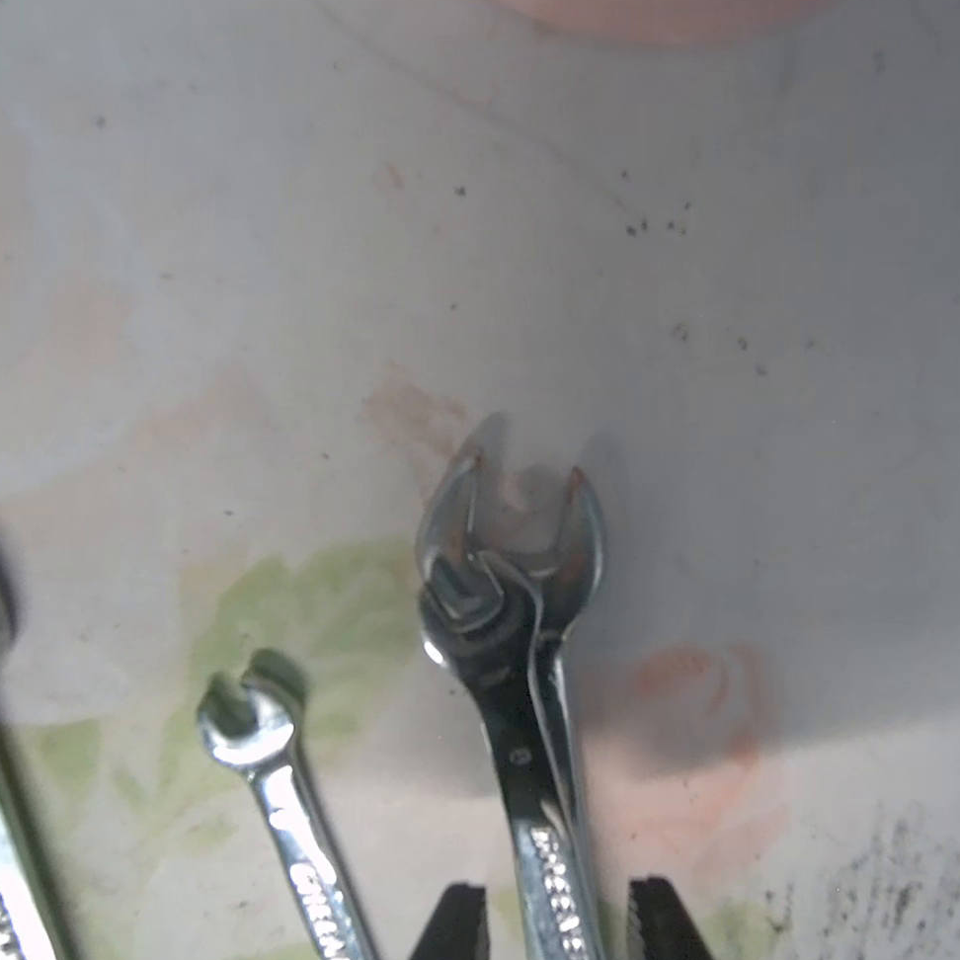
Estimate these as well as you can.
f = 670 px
<question>Tell me how the hand must move, in its own frame, to be at the wrench seen at (511, 716). Measure in cm.</question>
<answer>To get to the wrench seen at (511, 716): 0.5 centimeters left, 1.8 centimeters up and 1.6 centimeters forward.</answer>
